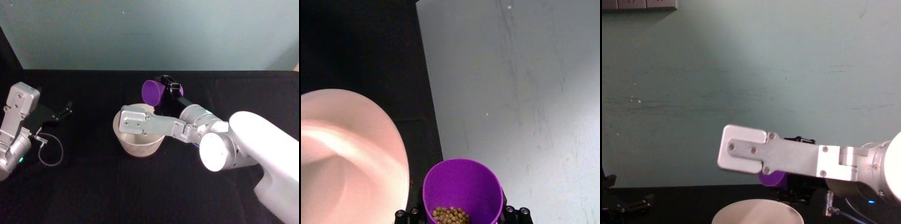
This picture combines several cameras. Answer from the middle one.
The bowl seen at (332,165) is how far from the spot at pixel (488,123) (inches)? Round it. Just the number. 22
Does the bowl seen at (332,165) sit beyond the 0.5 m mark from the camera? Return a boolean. false
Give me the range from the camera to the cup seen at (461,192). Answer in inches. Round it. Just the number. 7
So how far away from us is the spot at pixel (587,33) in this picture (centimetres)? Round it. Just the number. 60
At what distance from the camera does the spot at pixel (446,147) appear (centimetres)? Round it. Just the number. 77
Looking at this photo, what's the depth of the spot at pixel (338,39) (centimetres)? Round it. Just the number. 27
